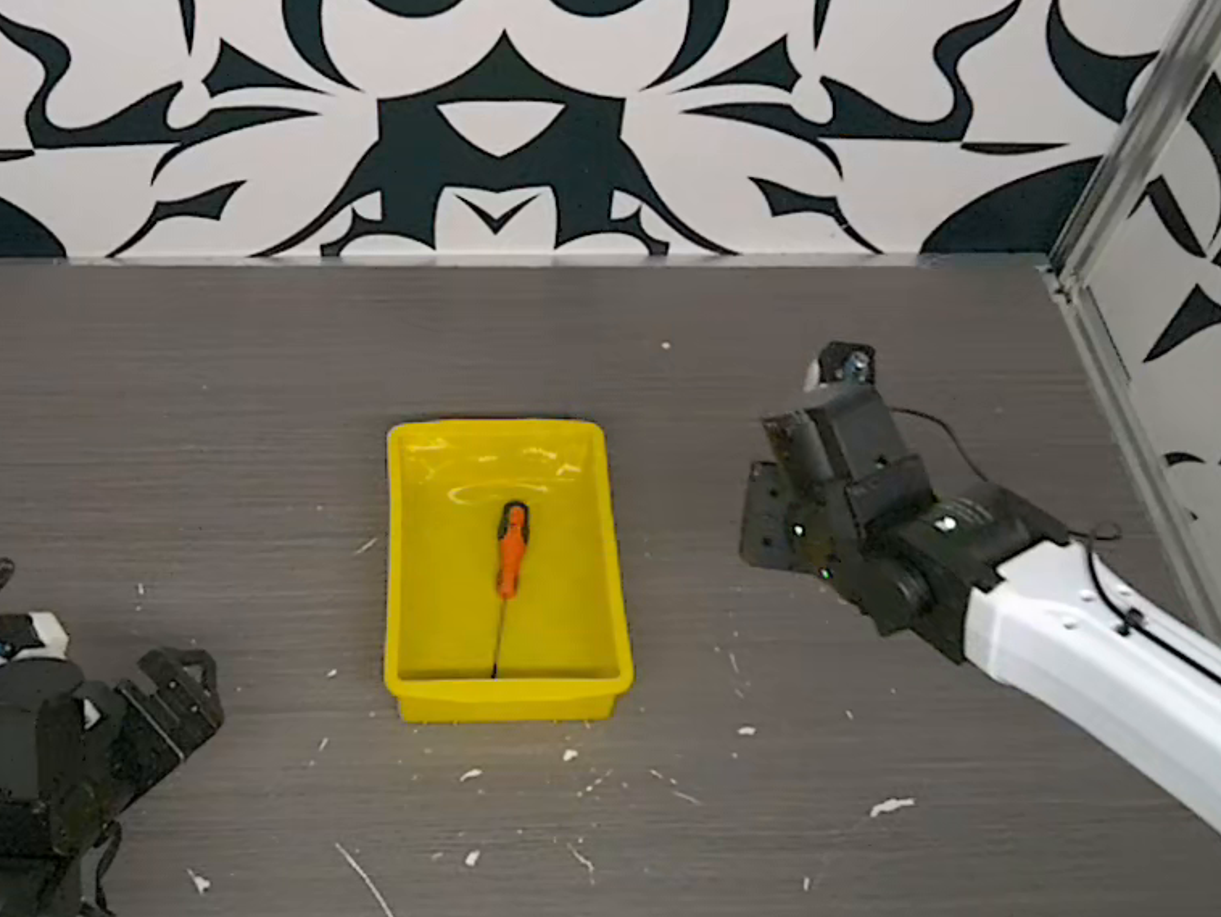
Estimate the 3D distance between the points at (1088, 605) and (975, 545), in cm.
5.7
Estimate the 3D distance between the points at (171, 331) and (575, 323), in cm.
41.1
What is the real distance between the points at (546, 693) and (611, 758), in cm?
8.4
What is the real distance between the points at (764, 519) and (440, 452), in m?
0.355
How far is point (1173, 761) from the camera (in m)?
0.503
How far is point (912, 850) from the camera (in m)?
0.868
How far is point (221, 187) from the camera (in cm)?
121.3
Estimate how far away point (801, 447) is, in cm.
66.9
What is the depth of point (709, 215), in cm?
124.9
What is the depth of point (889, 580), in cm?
59.8
